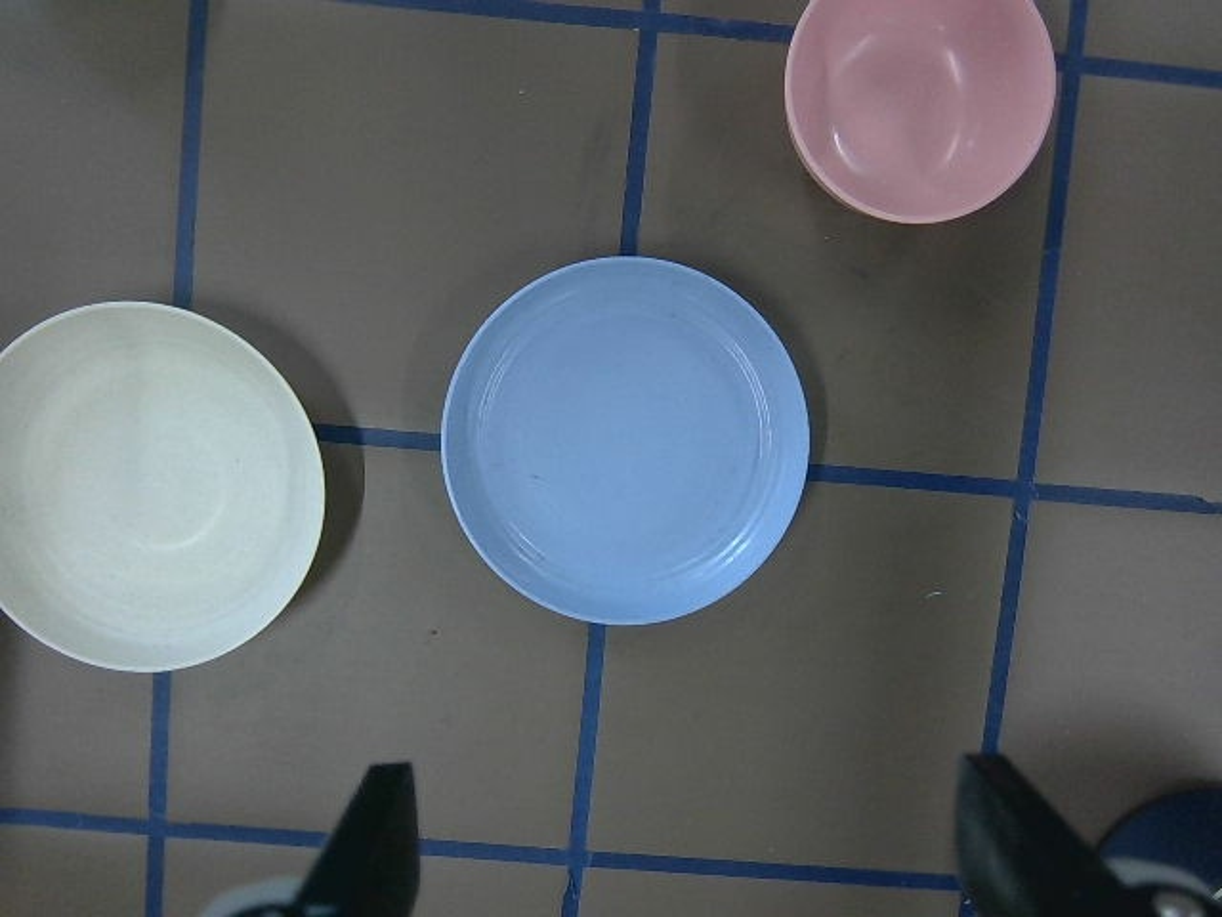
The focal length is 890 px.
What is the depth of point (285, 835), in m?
0.524
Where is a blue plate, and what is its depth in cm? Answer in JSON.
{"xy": [627, 440], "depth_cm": 50.4}
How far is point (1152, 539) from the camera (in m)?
0.521
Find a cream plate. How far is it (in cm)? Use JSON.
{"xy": [146, 488], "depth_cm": 49.7}
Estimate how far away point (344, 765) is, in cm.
52.1
